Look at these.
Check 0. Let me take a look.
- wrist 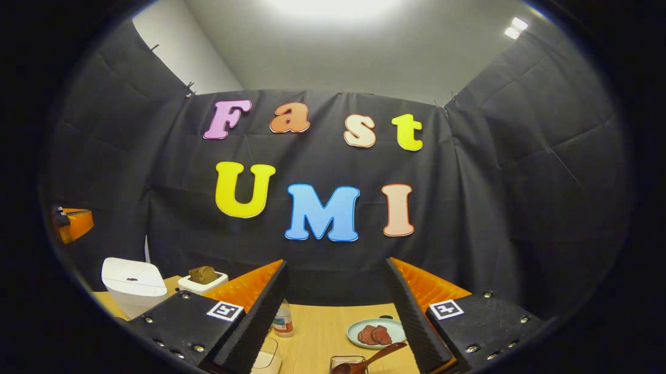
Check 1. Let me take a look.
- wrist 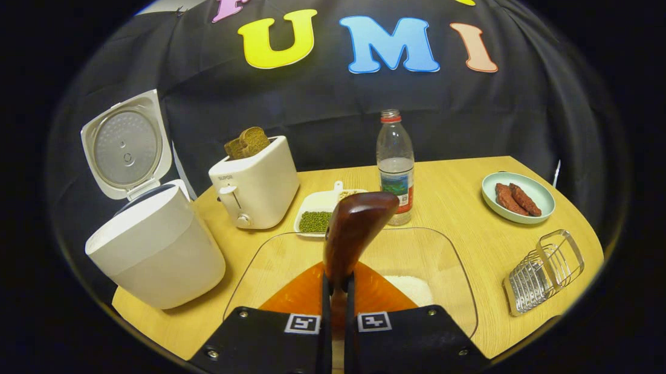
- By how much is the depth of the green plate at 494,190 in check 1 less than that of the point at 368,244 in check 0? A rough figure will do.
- 546 millimetres.
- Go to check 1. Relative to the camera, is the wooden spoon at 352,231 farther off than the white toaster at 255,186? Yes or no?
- No.
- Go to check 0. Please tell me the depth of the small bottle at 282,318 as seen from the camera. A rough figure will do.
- Approximately 430 millimetres.
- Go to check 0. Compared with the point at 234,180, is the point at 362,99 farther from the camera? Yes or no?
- Yes.
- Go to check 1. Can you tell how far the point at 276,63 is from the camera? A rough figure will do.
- Approximately 562 millimetres.
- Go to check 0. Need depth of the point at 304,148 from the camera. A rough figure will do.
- Approximately 1007 millimetres.
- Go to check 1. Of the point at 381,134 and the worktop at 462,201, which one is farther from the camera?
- The worktop at 462,201.
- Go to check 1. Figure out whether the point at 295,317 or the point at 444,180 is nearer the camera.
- The point at 295,317.
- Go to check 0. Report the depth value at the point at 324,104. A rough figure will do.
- Approximately 1061 millimetres.
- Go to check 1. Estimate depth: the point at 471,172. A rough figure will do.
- Approximately 462 millimetres.
